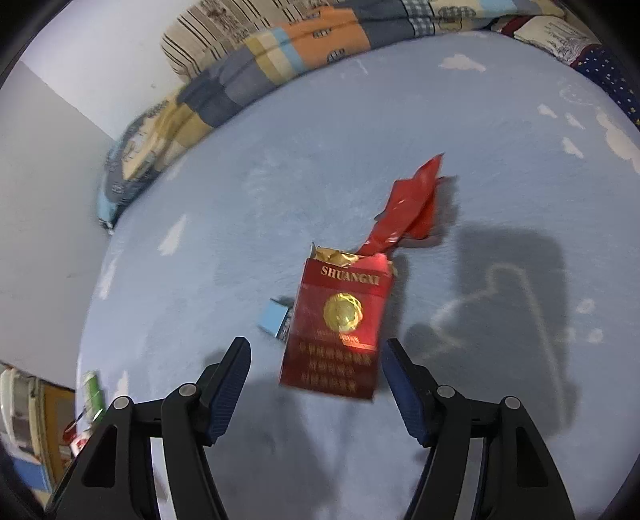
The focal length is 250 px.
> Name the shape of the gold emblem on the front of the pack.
Round.
> Please determine whether the red cigarette pack near column 341, row 332 is closer to the camera than the spot at column 310, row 73. Format: JSON
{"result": true}
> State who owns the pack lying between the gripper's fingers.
Can't tell from the photo.
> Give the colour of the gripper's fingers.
Black.
